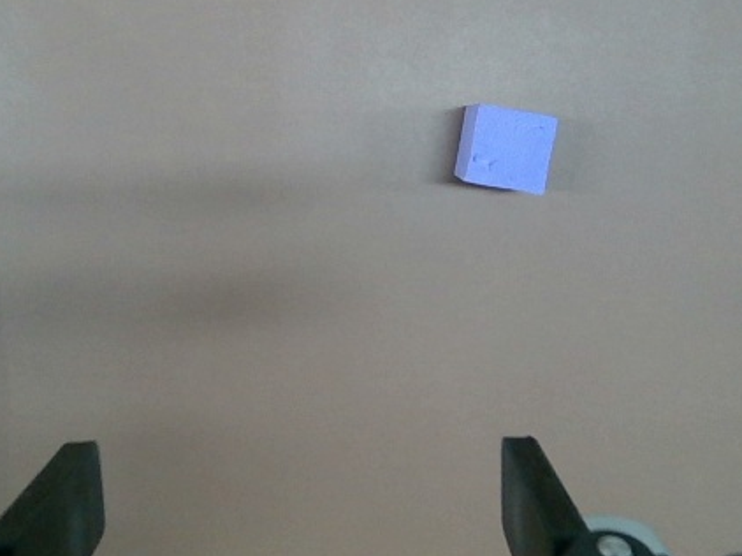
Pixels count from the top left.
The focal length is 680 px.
In your own frame, how far and which ways do you need to move to touch the bluish-purple foam cube located at <507, 143>?
Right 5.2 inches, up 2.4 inches and forward 13.7 inches.
